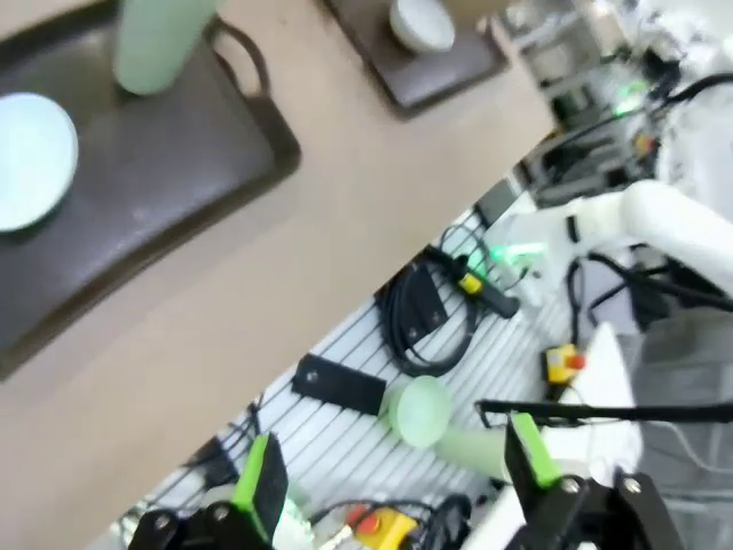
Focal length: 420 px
Q1. Tell me how far into the scene the point at <285, 257> sits, measured from the camera. Give it in centimeters.
A1. 45.1

Q2. Could you tell me how far apart the point at <163, 114> and the point at <367, 37> really are (centimeters)?
A2. 33.4

Q3. Kindly provide the distance between the point at <454, 478> and the point at <174, 248>. Give it in centimeters.
A3. 66.4

Q4. Based on this photo, what's the distance between the point at <285, 257> and the point at <141, 264> (centimeters)?
A4. 16.3

Q5. Distance to the point at <454, 478> exceeds distance to the point at <528, 528> by how much (centimeters)?
A5. 66.0

Q6. Which object, the point at <367, 37> or the point at <174, 248>, has more distance to the camera?
A6. point at <367, 37>

Q7. Estimate how far from the lens the point at <141, 264> is. Give it in centimeters.
A7. 33.2

Q8. How far is the point at <163, 114> from where the picture was taken (centimeters)?
A8. 35.6

